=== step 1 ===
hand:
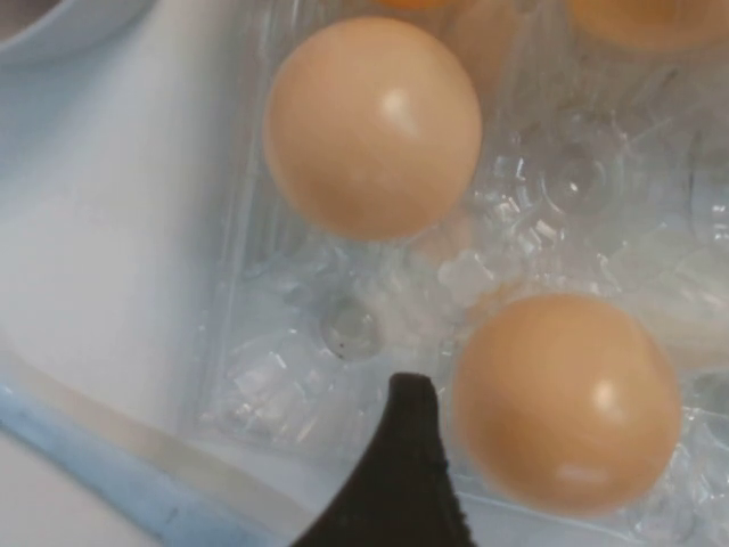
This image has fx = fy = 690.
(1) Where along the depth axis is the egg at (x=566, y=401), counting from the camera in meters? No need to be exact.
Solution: 0.13
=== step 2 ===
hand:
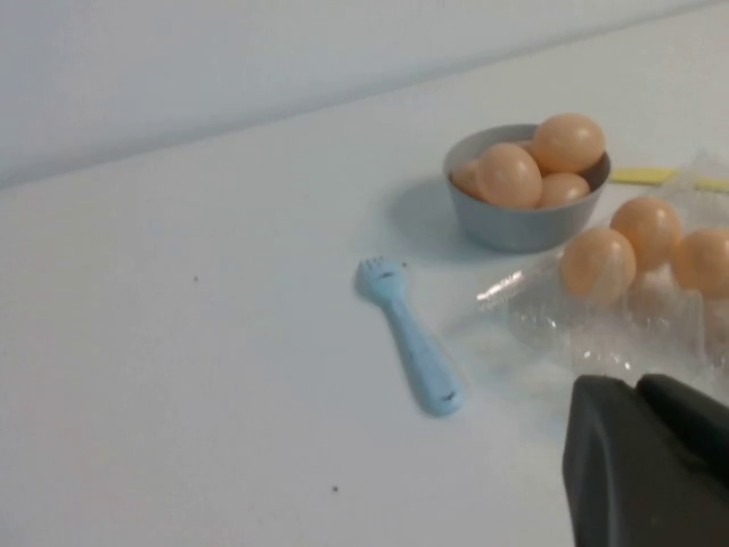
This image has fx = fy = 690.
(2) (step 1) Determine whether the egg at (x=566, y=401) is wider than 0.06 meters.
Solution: No.
